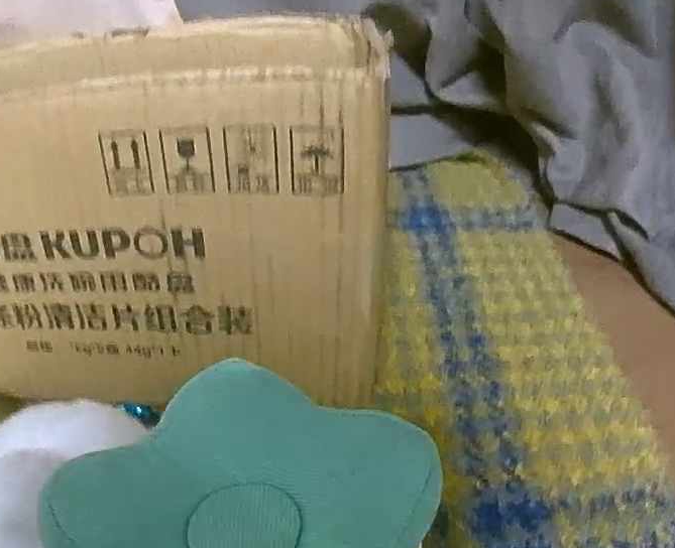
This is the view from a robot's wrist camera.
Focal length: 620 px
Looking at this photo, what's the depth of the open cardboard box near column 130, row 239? 8.6 inches
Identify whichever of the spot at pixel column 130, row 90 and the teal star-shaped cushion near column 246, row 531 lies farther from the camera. The spot at pixel column 130, row 90
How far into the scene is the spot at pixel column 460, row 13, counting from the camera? 17.1 inches
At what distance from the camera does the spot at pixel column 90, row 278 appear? 9.0 inches
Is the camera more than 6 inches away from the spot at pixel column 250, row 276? Yes
